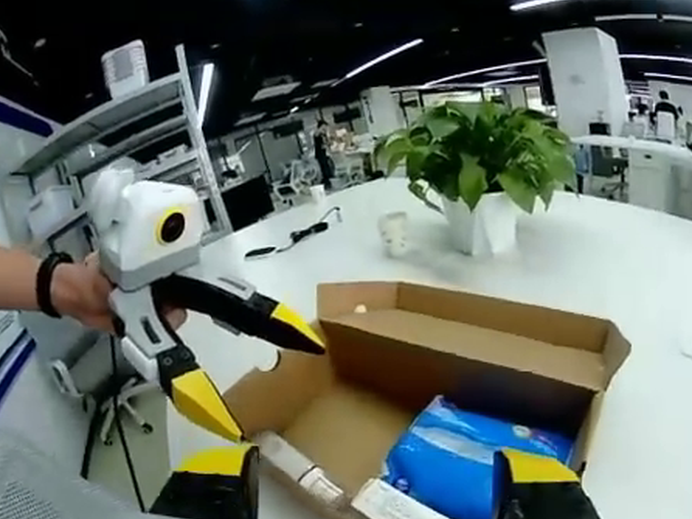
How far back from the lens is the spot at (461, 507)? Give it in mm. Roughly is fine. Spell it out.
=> one hundred fifty-six millimetres
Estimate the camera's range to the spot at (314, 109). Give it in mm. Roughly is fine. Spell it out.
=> six thousand two hundred sixty-six millimetres
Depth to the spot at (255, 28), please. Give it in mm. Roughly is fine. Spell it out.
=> three thousand thirty-five millimetres
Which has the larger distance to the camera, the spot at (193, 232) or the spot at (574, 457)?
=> the spot at (193, 232)
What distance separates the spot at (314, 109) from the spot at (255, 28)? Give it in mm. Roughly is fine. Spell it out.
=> three thousand two hundred eighty millimetres
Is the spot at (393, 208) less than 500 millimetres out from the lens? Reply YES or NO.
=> NO
